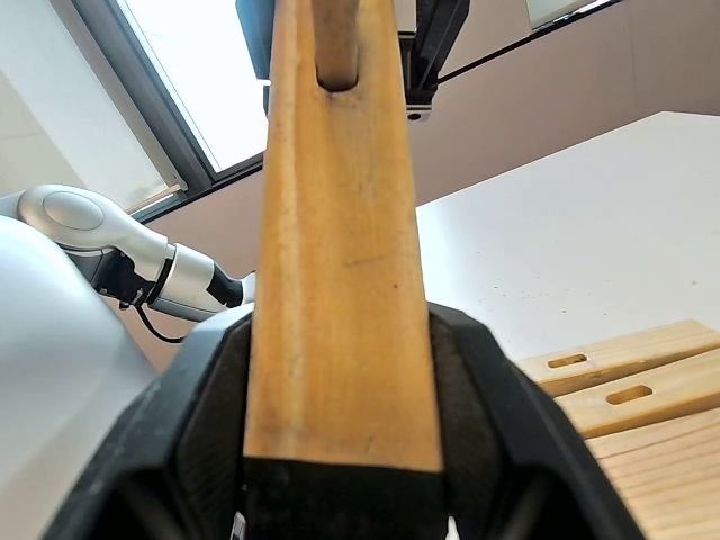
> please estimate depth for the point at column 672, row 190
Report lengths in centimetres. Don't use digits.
forty-seven centimetres
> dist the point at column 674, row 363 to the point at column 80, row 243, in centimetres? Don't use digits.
forty-nine centimetres
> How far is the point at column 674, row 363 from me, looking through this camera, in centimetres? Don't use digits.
twenty-six centimetres
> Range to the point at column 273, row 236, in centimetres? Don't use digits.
eight centimetres
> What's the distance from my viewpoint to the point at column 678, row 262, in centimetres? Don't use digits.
thirty-six centimetres
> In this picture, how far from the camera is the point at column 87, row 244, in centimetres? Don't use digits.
thirty centimetres
